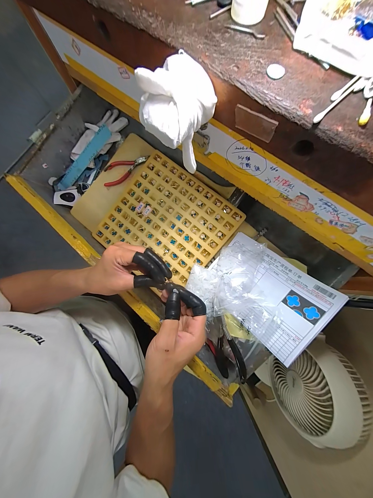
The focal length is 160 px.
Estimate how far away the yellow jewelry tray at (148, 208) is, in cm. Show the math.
Edges: (100, 172), (214, 255)
Actual size ~ 33.2 cm
Size in pixels = sqrt((214 - 100)**2 + (255 - 172)**2) = 141 px
Distance from the camera = focal length * actual size / size in pixels = 160 * 33.2 / 141 = 37.7 cm
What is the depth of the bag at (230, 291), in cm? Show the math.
Edges: (196, 296), (265, 247)
Actual size ~ 16.9 cm
Size in pixels = sqrt((265 - 196)**2 + (296 - 247)**2) = 85 px
Distance from the camera = focal length * actual size / size in pixels = 160 * 16.9 / 85 = 31.8 cm
